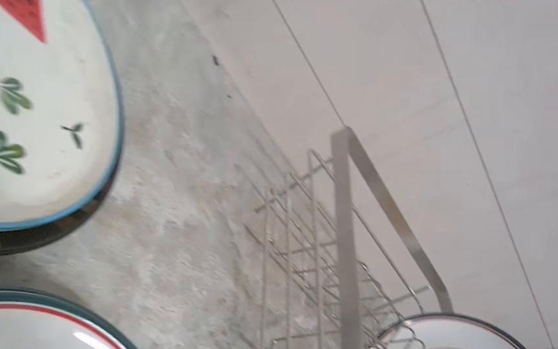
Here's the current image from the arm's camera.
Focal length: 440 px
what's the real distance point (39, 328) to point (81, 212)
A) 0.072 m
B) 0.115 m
A
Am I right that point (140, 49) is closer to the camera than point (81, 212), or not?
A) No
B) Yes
A
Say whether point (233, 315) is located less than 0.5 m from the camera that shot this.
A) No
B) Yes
B
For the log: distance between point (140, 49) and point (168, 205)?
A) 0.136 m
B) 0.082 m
A
